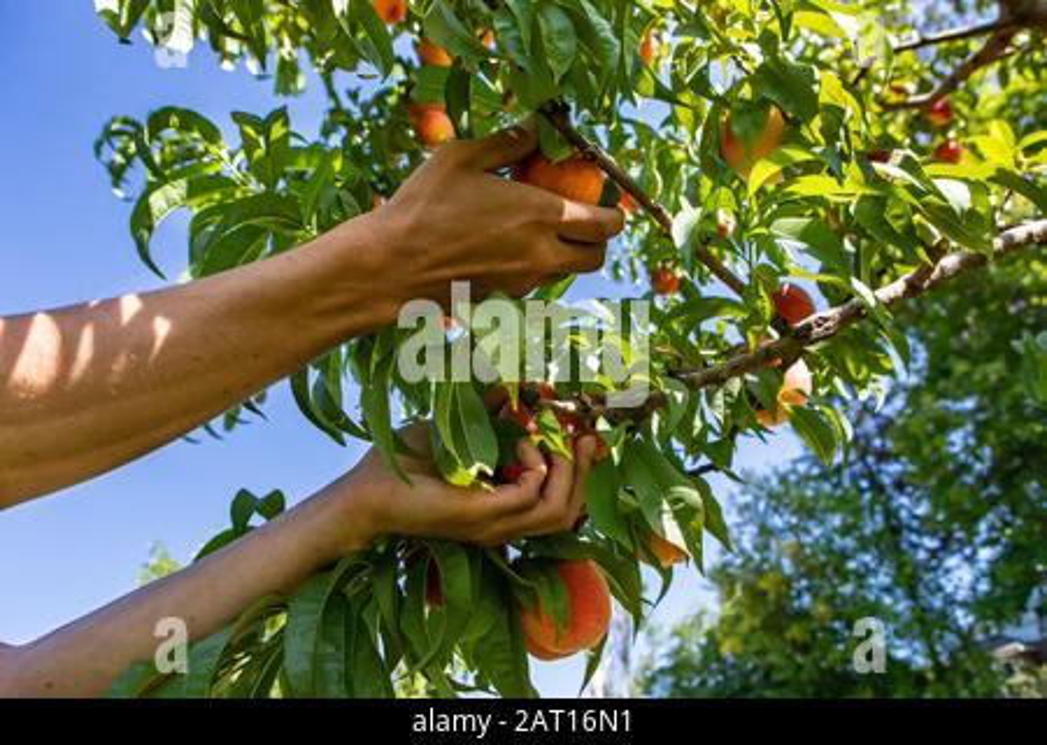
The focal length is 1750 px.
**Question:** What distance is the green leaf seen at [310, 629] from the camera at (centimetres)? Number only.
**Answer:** 111.2

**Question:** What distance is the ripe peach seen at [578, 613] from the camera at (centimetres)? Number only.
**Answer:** 122.0

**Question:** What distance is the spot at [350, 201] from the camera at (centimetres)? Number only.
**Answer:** 126.7

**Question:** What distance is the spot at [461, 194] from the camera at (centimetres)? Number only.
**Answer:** 114.2

